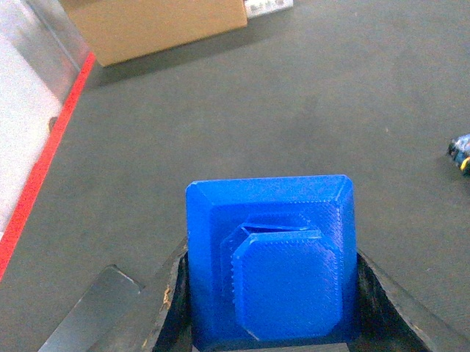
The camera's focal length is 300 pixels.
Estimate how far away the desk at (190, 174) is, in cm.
54.3
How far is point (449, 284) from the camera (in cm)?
32.4
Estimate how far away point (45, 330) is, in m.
0.403
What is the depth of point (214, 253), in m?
0.074
